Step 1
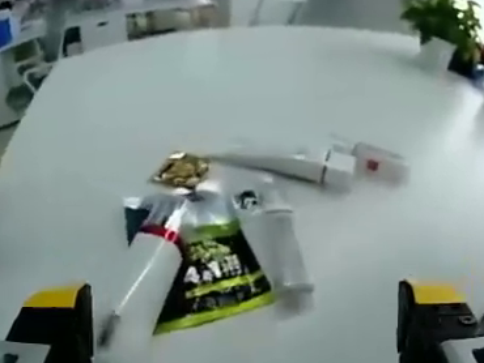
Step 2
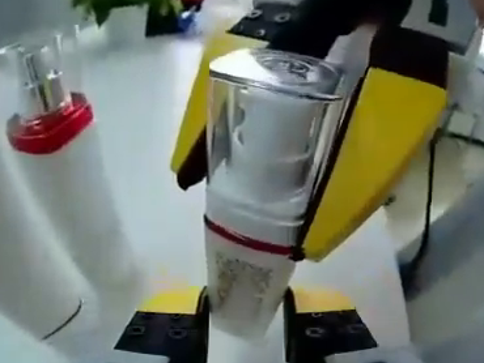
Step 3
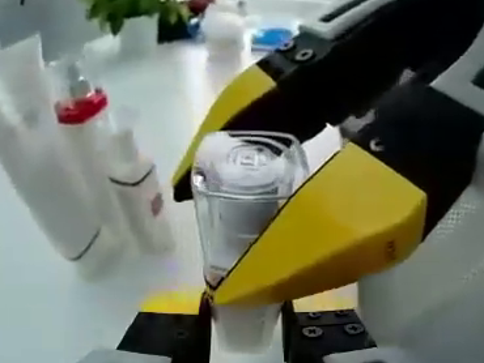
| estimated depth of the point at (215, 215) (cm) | 6.5 |
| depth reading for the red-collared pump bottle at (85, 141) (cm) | 17.4 |
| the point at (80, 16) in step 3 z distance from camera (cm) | 194.5 |
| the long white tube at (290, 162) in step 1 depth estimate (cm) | 33.2 |
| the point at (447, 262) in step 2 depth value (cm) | 16.8 |
